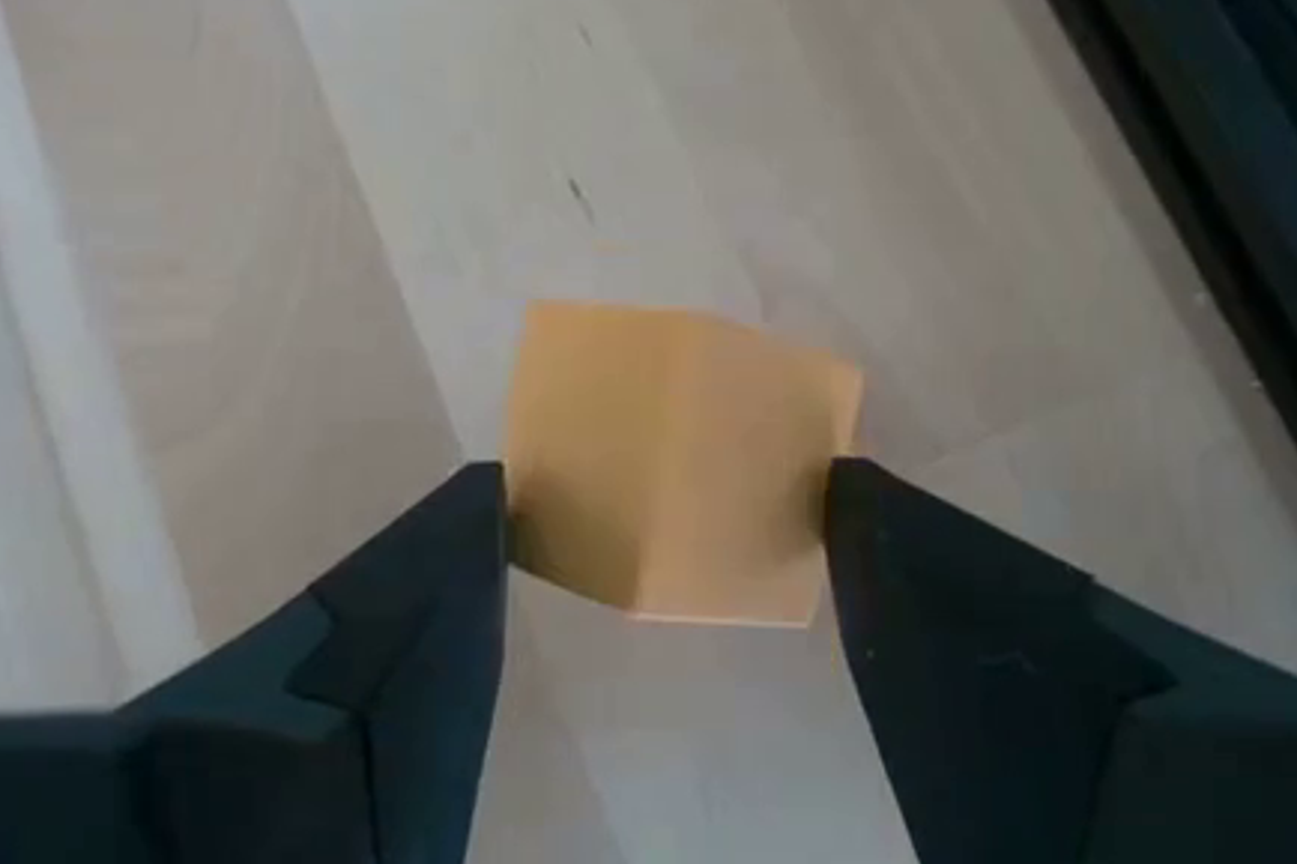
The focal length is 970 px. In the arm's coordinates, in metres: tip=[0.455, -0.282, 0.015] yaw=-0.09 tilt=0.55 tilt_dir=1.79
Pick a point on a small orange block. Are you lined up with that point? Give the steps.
Small orange block: pixel (676, 467)
Where the gripper would land: (679, 523)
Offset right in the image ≈ 0.001 m
Offset up in the image ≈ 0.005 m
Image right, in the arm's axes = (cos(yaw), sin(yaw)) = (cos(-0.09), sin(-0.09)) = (0.996, -0.090)
Image up, in the arm's axes = (-sin(yaw), cos(yaw)) = (0.090, 0.996)
Move = offset right × image right + offset up × image up = 0.001 × (0.996, -0.090) + 0.005 × (0.090, 0.996) = (0.001, 0.005) m
New position = tip + move = (0.455, -0.282) + (0.001, 0.005) = (0.456, -0.277) m
Distance to move = √(0.001² + 0.005²) = 0.005 m
Lined up (within 0.02 m)? 0.005 < 0.02, so yes
